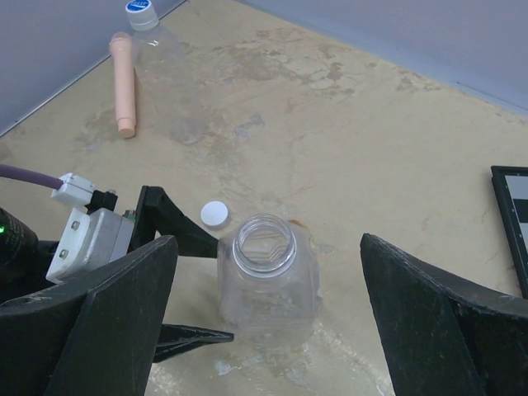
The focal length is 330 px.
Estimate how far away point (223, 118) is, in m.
0.547
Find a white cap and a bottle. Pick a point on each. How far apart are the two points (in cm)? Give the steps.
White cap: at (215, 212), depth ≈ 45.2 cm
Bottle: at (163, 72), depth ≈ 41.4 cm
Gap in the image plane ≈ 19.1 cm
Depth gap = 45.2 − 41.4 = 3.8 cm
Distance = √(gap in the image plane² + depth gap²) = √(19.1² + 3.8²) = 19.5 cm
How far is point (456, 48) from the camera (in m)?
0.534
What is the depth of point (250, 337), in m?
0.382
